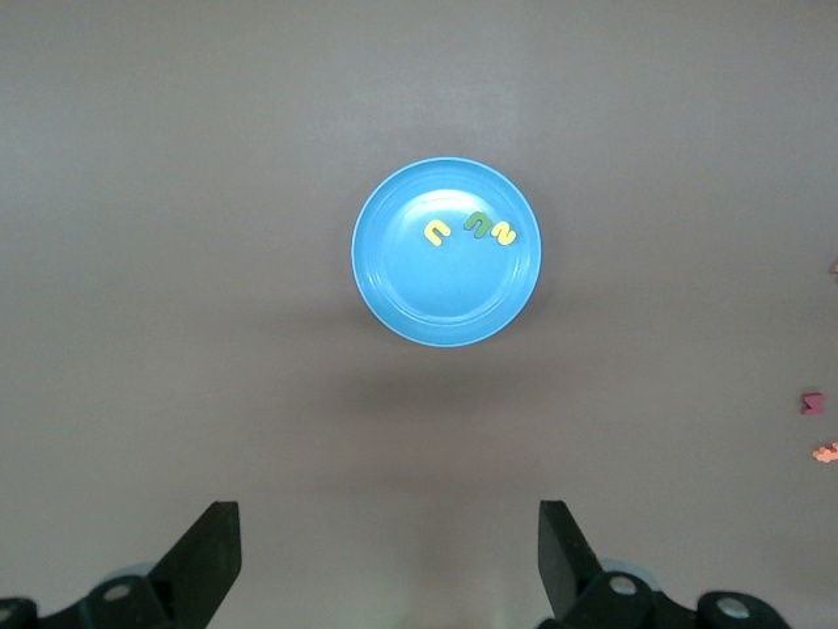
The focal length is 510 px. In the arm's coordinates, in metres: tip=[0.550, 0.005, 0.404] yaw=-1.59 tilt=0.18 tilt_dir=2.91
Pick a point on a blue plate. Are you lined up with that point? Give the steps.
Blue plate: pixel (447, 241)
Spot straight below the gripper: (426, 281)
Offset right in the picture: about 0.023 m
Offset up in the picture: about 0.042 m
Picture right, in the arm's axes = (cos(yaw), sin(yaw)) = (cos(-1.59), sin(-1.59)) = (-0.019, -1.000)
Picture up, in the arm's axes = (-sin(yaw), cos(yaw)) = (1.000, -0.019)
Move = offset right * picture right + offset up * picture up = 0.023 * (-0.019, -1.000) + 0.042 * (1.000, -0.019) = (0.042, -0.024) m
Goal = tip + move = (0.550, 0.005) + (0.042, -0.024) = (0.592, -0.019) m
Distance to move = sqrt(0.042^2 + (-0.024)^2) = 0.048 m
Lined up (within 0.02 m)? 0.048 >= 0.02, so no
